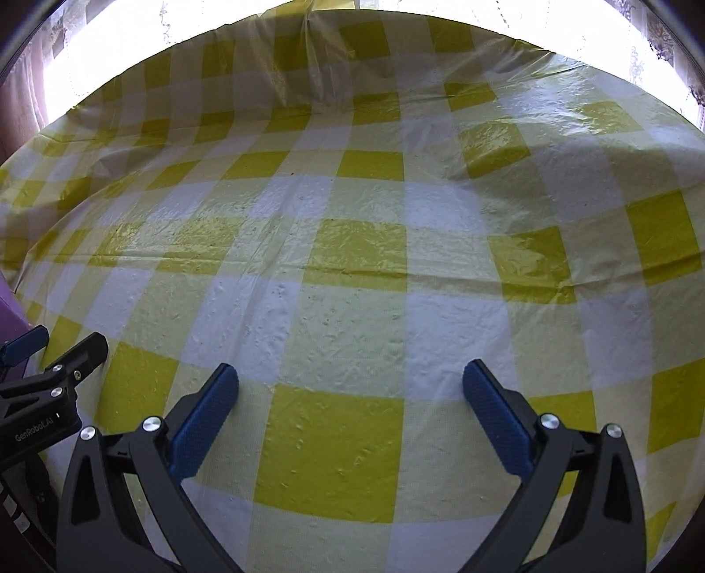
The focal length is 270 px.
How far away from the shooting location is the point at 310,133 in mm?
275

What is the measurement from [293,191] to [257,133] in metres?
0.167

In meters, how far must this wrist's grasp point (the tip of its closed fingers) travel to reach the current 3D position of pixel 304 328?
0.030

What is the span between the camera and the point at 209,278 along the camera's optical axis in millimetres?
151

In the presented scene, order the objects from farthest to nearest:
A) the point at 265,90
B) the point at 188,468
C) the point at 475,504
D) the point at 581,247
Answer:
the point at 265,90 → the point at 581,247 → the point at 475,504 → the point at 188,468

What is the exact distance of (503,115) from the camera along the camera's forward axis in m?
0.180

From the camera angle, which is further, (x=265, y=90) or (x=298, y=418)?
(x=265, y=90)

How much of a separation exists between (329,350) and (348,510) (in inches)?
2.89

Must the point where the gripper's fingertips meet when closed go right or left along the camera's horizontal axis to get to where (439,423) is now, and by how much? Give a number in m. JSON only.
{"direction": "right", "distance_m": 0.036}

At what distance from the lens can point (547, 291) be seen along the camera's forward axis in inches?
5.46

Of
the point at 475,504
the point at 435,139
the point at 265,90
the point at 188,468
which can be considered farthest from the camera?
the point at 265,90

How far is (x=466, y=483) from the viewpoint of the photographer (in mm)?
85

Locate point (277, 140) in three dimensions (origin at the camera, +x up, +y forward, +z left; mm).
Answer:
(170, 269, 85)

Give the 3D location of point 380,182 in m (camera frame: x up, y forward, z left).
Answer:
(0.087, 0.207, -0.023)

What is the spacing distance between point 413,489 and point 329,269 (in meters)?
0.119

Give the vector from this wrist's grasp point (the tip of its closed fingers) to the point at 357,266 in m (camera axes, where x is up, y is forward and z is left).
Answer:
(0.050, 0.025, -0.002)

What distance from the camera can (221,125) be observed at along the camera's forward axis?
0.995ft

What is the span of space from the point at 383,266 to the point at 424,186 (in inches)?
3.80

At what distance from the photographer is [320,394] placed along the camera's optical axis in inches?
4.41

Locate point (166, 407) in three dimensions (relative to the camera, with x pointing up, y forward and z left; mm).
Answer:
(-59, 103, 92)

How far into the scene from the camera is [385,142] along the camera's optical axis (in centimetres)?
25.1

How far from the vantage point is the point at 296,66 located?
0.261m

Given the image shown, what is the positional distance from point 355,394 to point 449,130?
241 millimetres

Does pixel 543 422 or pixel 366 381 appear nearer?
pixel 543 422

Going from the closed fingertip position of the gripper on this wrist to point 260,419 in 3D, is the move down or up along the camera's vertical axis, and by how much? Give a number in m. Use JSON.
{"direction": "down", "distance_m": 0.020}

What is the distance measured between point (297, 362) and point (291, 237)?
0.084 metres
